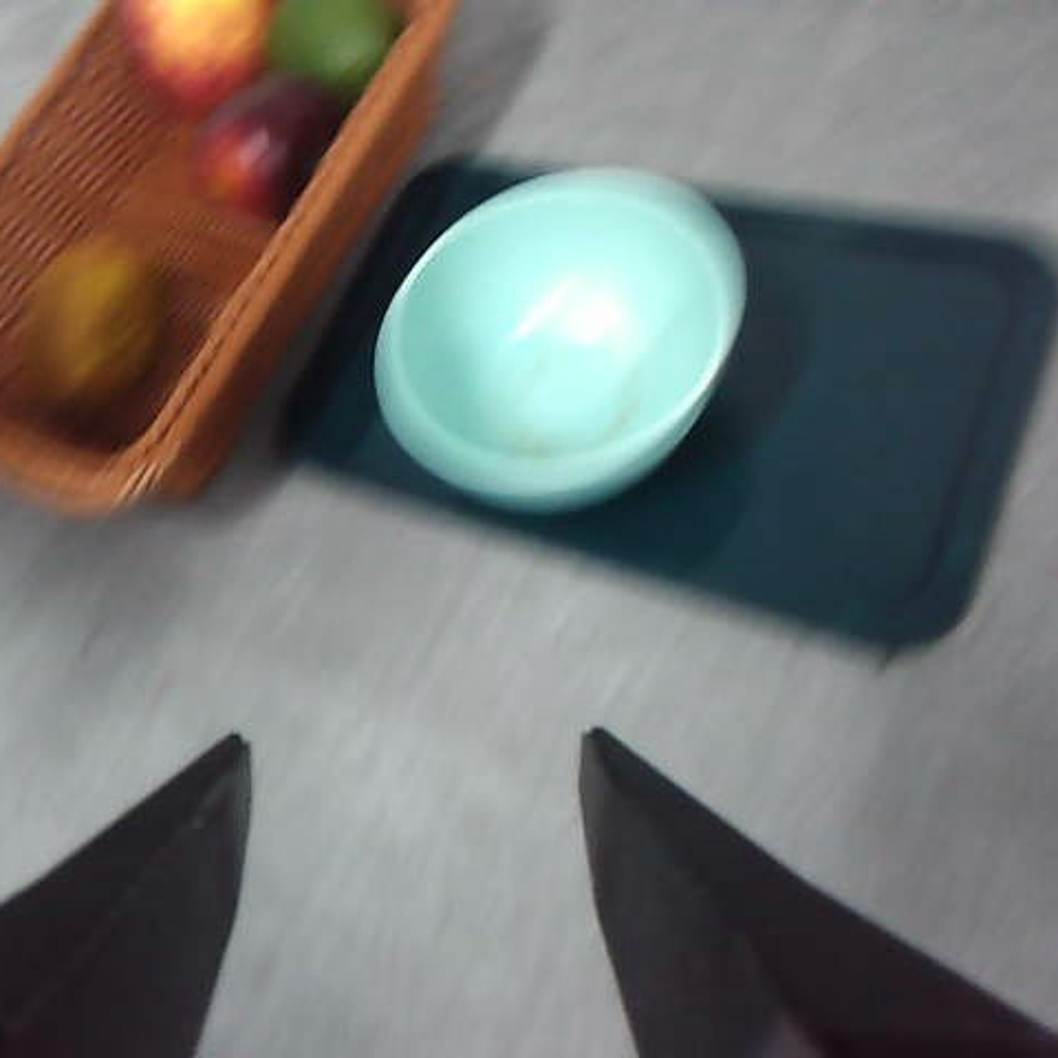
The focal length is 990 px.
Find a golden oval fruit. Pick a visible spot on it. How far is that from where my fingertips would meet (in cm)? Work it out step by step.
Where the fingertips would meet: at (417, 764), depth ≈ 12.3 cm
Golden oval fruit: at (98, 316), depth ≈ 43.4 cm
Forward = object depth − fingertip depth = 43.4 − 12.3 = 31.1 cm
Right of the fingertips ≈ -13.7 cm
Down from the fingertips ≈ -12.1 cm
Distance = √(forward² + right² + down²) = √(31.1² + (-13.7)² + (-12.1)²) = 36.1 cm
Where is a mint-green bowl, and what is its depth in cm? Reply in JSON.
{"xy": [560, 336], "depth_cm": 39.2}
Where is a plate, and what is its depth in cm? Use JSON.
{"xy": [878, 419], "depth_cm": 34.7}
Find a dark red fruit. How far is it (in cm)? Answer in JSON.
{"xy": [258, 144], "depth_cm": 42.1}
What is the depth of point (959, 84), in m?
0.397
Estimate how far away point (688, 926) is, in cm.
8.5
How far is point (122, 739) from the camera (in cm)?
39.2
